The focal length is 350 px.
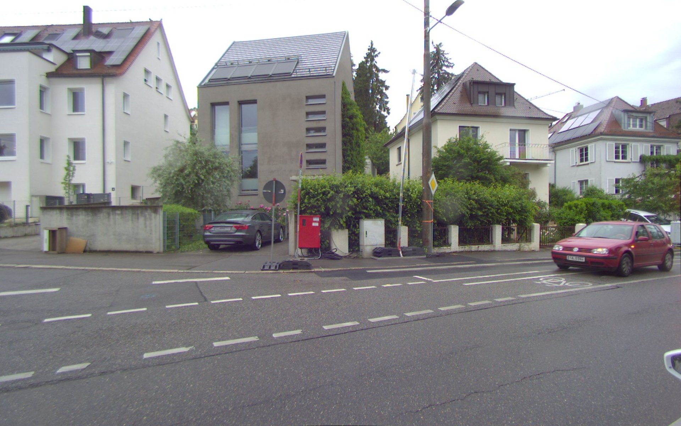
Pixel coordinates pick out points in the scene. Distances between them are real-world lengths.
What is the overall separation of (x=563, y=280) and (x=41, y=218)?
51.7 feet

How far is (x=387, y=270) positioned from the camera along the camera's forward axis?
8950mm

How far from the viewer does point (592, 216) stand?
725 inches

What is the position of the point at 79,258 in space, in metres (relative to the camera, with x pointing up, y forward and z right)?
(-1.12, 9.37, -7.07)

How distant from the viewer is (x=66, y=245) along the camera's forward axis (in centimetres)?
1165

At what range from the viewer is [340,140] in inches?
815

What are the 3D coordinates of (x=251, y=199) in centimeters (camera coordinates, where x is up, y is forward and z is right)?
(82, 1901, -500)

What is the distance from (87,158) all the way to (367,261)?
2033cm

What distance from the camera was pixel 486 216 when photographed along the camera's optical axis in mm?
14452

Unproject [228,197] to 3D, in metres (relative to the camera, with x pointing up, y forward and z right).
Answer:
(0.86, 17.01, -5.59)

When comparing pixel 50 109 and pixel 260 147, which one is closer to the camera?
pixel 260 147

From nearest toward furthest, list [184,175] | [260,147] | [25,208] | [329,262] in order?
[329,262]
[184,175]
[260,147]
[25,208]

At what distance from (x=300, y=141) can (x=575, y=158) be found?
28790 millimetres

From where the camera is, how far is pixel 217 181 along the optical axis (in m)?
15.0

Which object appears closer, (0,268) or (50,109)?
(0,268)

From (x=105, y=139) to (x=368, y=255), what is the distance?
1977 centimetres

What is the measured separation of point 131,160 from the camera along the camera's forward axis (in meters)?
23.6

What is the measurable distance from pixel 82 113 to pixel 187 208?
1478 centimetres

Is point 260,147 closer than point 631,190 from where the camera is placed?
Yes

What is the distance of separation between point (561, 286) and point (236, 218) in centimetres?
950

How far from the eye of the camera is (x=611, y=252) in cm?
928

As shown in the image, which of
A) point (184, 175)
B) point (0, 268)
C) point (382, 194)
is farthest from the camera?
point (184, 175)

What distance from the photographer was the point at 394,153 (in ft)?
104
